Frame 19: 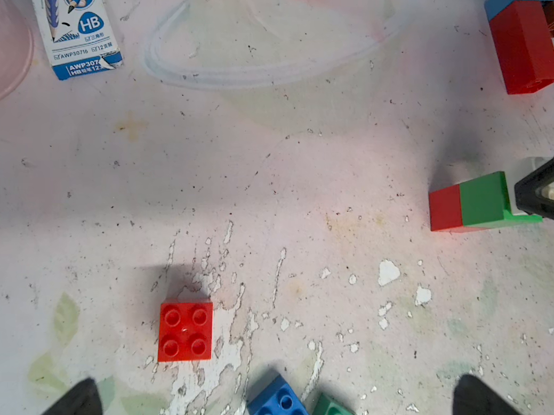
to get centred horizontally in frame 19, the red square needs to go right.
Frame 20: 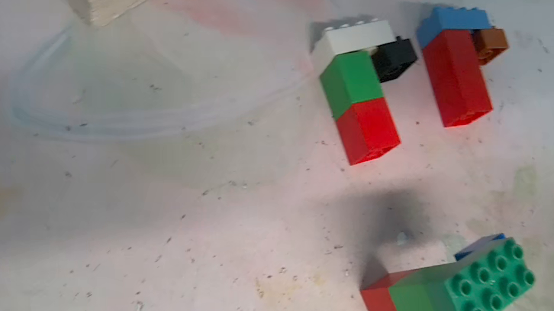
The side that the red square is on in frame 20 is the right.
